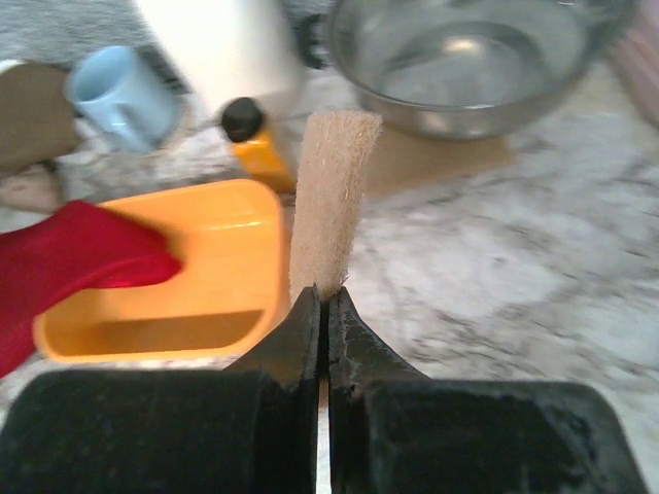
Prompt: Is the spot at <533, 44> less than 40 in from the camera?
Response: Yes.

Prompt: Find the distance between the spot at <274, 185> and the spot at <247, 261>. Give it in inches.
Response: Approx. 3.3 in.

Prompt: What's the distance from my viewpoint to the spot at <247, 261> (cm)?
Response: Approx. 41.5 cm.

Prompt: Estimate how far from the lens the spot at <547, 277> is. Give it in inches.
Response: Approx. 13.3 in.

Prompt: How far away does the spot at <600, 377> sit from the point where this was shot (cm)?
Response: Approx. 30.0 cm.

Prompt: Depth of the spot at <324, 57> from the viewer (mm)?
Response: Approx. 397 mm.

